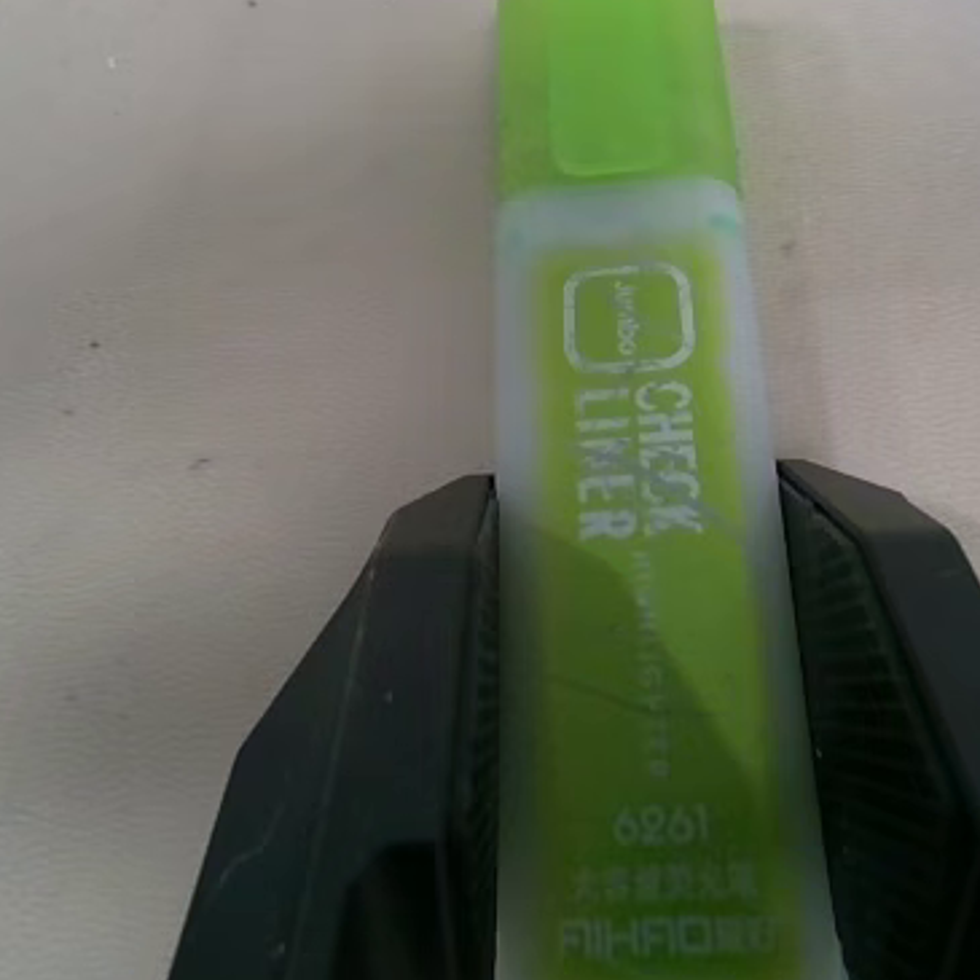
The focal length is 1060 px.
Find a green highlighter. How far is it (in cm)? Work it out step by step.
Location: (632, 578)
Endpoints: (506, 502), (774, 502)
Size in pixels = 774 - 506 = 268 px
Real size: about 2.2 cm
Distance = focal length * real size / size in pixels = 1060 * 2.2 / 268 = 8.7 cm
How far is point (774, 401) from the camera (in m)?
0.113
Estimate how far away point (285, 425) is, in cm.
11.5
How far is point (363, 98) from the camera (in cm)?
13.6
